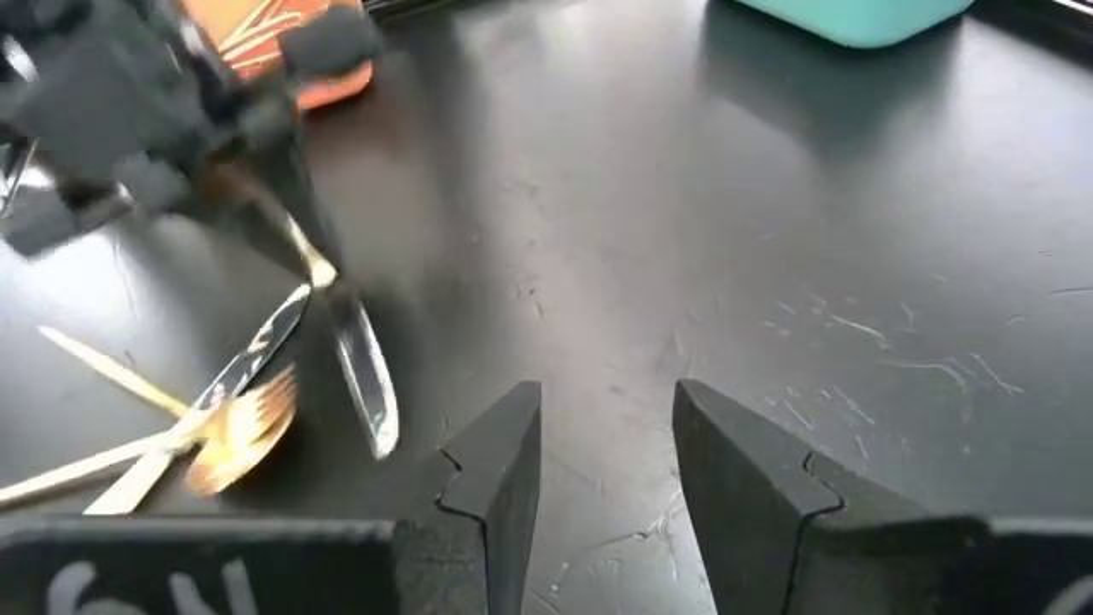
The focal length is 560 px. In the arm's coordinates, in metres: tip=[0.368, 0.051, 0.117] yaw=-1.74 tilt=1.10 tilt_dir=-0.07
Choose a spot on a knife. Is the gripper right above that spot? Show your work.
Knife: pixel (130, 487)
Going straight down, the gripper lands at: (643, 580)
Gap right in the image ≈ -0.223 m
Gap up in the image ≈ 0.043 m
Image right, in the arm's axes = (cos(yaw), sin(yaw)) = (cos(-1.74), sin(-1.74)) = (-0.168, -0.986)
Image up, in the arm's axes = (-sin(yaw), cos(yaw)) = (0.986, -0.168)
Move = gap right × image right + gap up × image up = -0.223 × (-0.168, -0.986) + 0.043 × (0.986, -0.168) = (0.080, 0.213) m
Target = tip + move = (0.368, 0.051) + (0.080, 0.213) = (0.448, 0.264) m
Distance to move = √(0.080² + 0.213²) = 0.228 m
Lined up (within 0.02 m)? 0.228 ≥ 0.02, so no
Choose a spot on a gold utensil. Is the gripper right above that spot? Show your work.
Gold utensil: pixel (245, 426)
Going straight down, the gripper lands at: (643, 580)
Gap right in the image ≈ -0.160 m
Gap up in the image ≈ 0.058 m
Image right, in the arm's axes = (cos(yaw), sin(yaw)) = (cos(-1.74), sin(-1.74)) = (-0.168, -0.986)
Image up, in the arm's axes = (-sin(yaw), cos(yaw)) = (0.986, -0.168)
Move = gap right × image right + gap up × image up = -0.160 × (-0.168, -0.986) + 0.058 × (0.986, -0.168) = (0.084, 0.148) m
Target = tip + move = (0.368, 0.051) + (0.084, 0.148) = (0.452, 0.199) m
Distance to move = √(0.084² + 0.148²) = 0.170 m
Lined up (within 0.02 m)? 0.170 ≥ 0.02, so no
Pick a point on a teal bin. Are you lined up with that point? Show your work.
Teal bin: pixel (866, 24)
Going straight down, the gripper lands at: (643, 580)
Gap right in the image ≈ 0.182 m
Gap up in the image ≈ 0.328 m
Image right, in the arm's axes = (cos(yaw), sin(yaw)) = (cos(-1.74), sin(-1.74)) = (-0.168, -0.986)
Image up, in the arm's axes = (-sin(yaw), cos(yaw)) = (0.986, -0.168)
Move = gap right × image right + gap up × image up = 0.182 × (-0.168, -0.986) + 0.328 × (0.986, -0.168) = (0.293, -0.235) m
Target = tip + move = (0.368, 0.051) + (0.293, -0.235) = (0.661, -0.184) m
Distance to move = √(0.293² + (-0.235)²) = 0.376 m
Lined up (within 0.02 m)? 0.376 ≥ 0.02, so no
